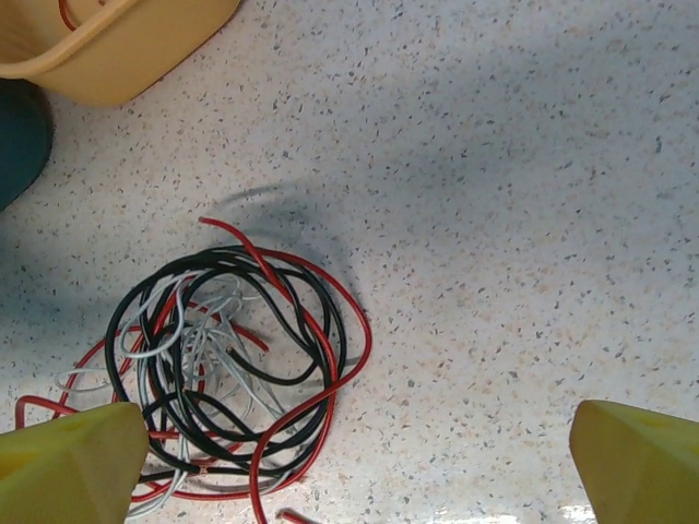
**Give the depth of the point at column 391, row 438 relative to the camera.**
~217 mm.

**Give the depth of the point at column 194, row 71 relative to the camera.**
~264 mm.

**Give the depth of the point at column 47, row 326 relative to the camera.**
~267 mm.

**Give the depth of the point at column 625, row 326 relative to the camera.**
~201 mm.

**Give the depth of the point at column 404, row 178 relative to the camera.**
~230 mm.

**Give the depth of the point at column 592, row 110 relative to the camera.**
~214 mm.

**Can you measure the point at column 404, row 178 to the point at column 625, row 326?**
~130 mm.

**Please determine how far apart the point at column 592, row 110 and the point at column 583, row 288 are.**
~90 mm.

